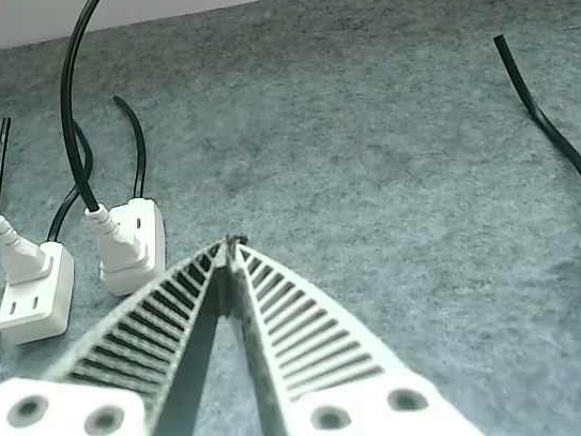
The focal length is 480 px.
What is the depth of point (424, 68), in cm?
32.4
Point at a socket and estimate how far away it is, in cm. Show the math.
Location: (34, 307)
Opposite edges: (6, 289), (70, 297)
Size in pixels = √((70 - 6)² + (297 - 289)²) = 64 px
Physical size ≈ 3.2 cm
Distance = focal length × physical size / size in pixels = 480 × 3.2 / 64 = 24.0 cm
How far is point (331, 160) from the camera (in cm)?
28.8
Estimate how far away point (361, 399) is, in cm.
7.6
